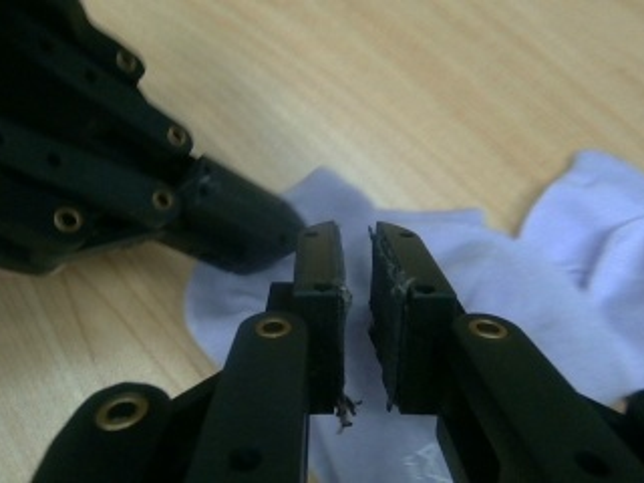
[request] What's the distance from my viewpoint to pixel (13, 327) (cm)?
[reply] Approx. 13.2 cm.
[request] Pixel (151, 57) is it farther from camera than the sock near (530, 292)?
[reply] Yes.
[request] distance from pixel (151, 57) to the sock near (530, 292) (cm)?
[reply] Approx. 17.3 cm.
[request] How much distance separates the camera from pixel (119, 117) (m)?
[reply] Approx. 0.100 m.
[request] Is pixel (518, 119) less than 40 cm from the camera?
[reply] Yes.
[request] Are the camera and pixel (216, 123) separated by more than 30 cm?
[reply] No.
